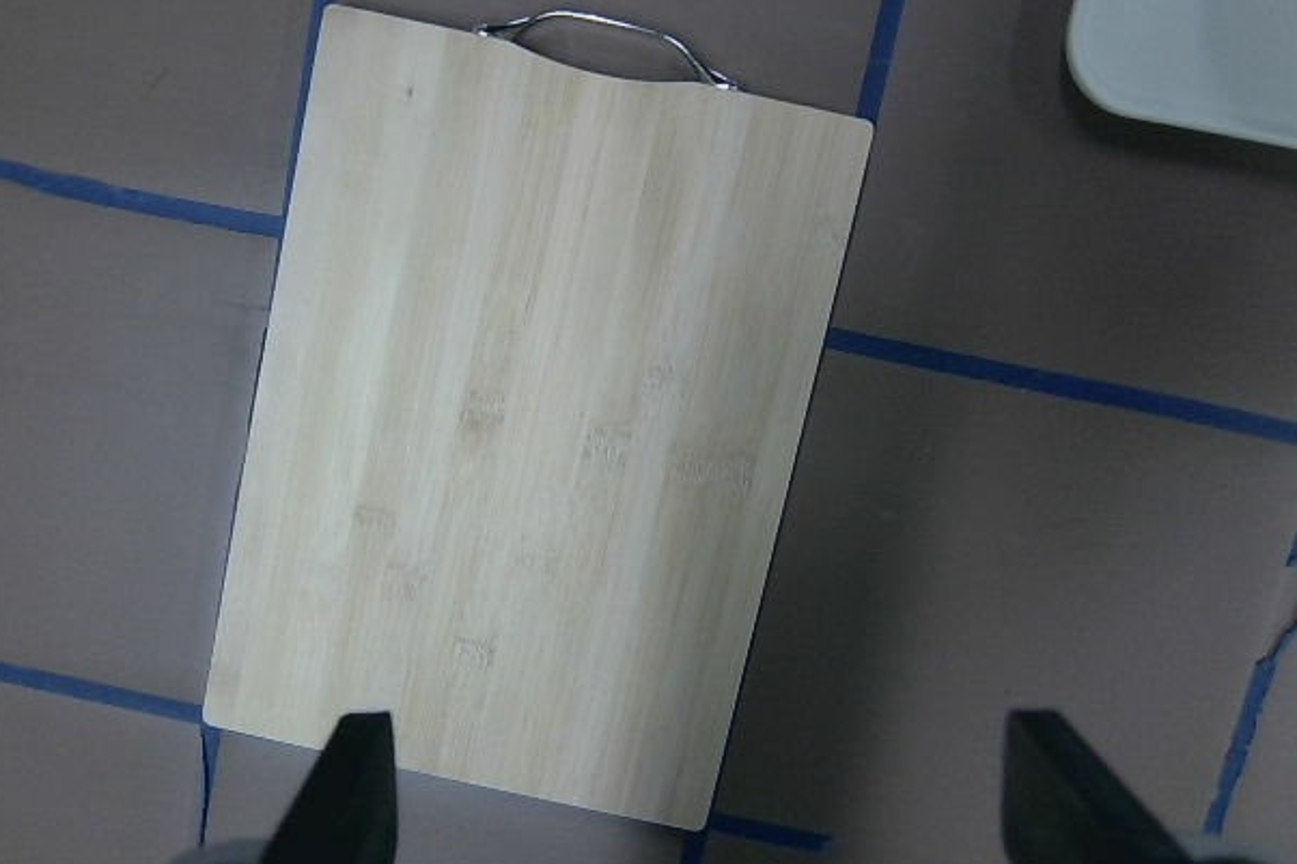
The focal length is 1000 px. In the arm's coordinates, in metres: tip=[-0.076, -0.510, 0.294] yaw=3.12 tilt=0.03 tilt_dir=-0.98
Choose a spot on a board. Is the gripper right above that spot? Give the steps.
Board: at (556, 279)
Going straight down, the gripper lands at: (658, 454)
Error right in the image ≈ -0.044 m
Error up in the image ≈ 0.079 m
Image right, in the arm's axes = (cos(yaw), sin(yaw)) = (cos(3.12), sin(3.12)) = (-1.000, 0.022)
Image up, in the arm's axes = (-sin(yaw), cos(yaw)) = (-0.022, -1.000)
Move = error right × image right + error up × image up = -0.044 × (-1.000, 0.022) + 0.079 × (-0.022, -1.000) = (0.042, -0.080) m
Target = tip + move = (-0.076, -0.510) + (0.042, -0.080) = (-0.034, -0.590) m
Distance to move = √(0.042² + (-0.080)²) = 0.090 m
Lined up (within 0.02 m)? 0.090 ≥ 0.02, so no
